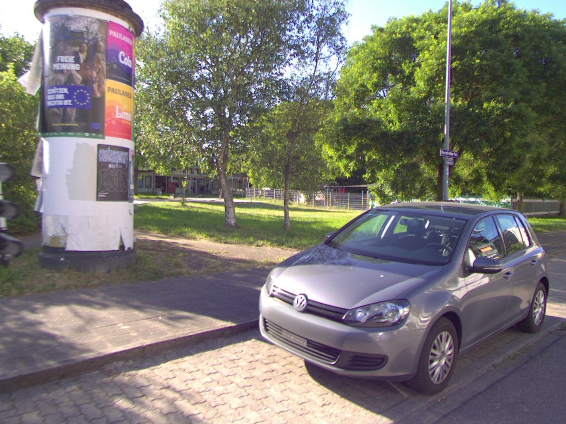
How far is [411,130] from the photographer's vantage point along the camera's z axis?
14.2m

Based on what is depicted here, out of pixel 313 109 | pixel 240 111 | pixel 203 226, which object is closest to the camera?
pixel 240 111

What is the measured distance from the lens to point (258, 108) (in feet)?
35.3

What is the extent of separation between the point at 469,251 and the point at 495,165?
11.7 meters

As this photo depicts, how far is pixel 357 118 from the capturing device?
48.6 ft

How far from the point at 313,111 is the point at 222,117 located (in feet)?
11.7

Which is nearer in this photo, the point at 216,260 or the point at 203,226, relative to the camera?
the point at 216,260

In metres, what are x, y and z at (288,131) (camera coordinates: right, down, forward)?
(0.16, -2.51, 13.78)

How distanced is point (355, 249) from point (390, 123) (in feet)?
40.3

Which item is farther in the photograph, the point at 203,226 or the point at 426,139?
the point at 426,139

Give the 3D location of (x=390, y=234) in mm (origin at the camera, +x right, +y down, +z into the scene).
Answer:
(1398, 287, 5660)

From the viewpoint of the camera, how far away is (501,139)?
44.7ft

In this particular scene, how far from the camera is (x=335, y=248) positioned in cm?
456

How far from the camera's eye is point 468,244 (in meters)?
4.22

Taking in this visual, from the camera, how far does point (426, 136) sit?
45.3 ft

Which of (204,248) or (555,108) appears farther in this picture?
(555,108)

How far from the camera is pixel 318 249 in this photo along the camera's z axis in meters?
4.60

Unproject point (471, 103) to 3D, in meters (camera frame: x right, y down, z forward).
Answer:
(6.07, -3.38, 14.03)

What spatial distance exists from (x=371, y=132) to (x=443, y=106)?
7.77 ft

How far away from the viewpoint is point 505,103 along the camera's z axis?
13.2 metres

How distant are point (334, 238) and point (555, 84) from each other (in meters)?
13.3

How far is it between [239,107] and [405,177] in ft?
21.2

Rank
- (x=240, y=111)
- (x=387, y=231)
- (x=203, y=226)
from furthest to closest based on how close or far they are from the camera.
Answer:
(x=203, y=226), (x=240, y=111), (x=387, y=231)
